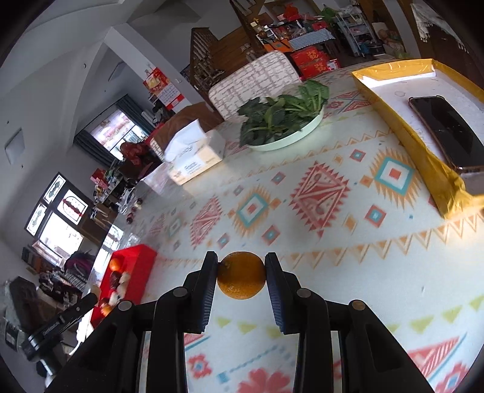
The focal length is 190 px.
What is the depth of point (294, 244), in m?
0.179
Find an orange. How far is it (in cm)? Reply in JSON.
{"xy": [241, 276], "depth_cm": 10.8}
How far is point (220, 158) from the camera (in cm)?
39.9
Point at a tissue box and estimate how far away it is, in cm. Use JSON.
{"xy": [209, 149], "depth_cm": 37.8}
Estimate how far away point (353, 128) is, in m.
0.216
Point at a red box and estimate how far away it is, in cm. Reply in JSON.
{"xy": [138, 258], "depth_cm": 30.3}
